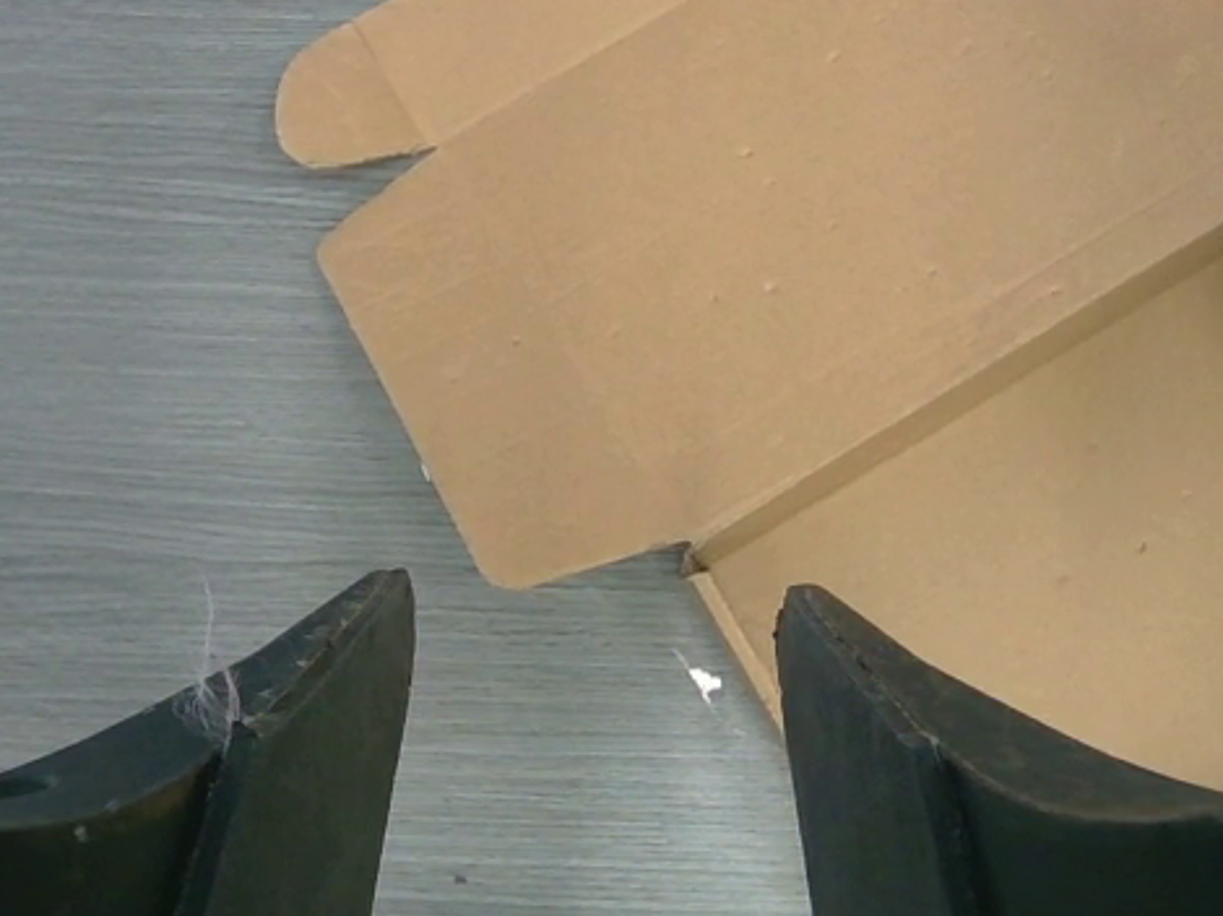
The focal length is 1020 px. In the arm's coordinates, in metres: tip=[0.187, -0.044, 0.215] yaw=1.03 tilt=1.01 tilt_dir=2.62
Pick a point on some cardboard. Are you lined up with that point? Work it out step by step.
Cardboard: pixel (839, 167)
Going straight down, the gripper lands at: (606, 600)
Offset right in the image ≈ 0.083 m
Offset up in the image ≈ 0.155 m
Image right, in the arm's axes = (cos(yaw), sin(yaw)) = (cos(1.03), sin(1.03)) = (0.515, 0.857)
Image up, in the arm's axes = (-sin(yaw), cos(yaw)) = (-0.857, 0.515)
Move = offset right × image right + offset up × image up = 0.083 × (0.515, 0.857) + 0.155 × (-0.857, 0.515) = (-0.090, 0.151) m
Target = tip + move = (0.187, -0.044) + (-0.090, 0.151) = (0.097, 0.107) m
Distance to move = √((-0.090)² + 0.151²) = 0.176 m
Lined up (within 0.02 m)? 0.176 ≥ 0.02, so no
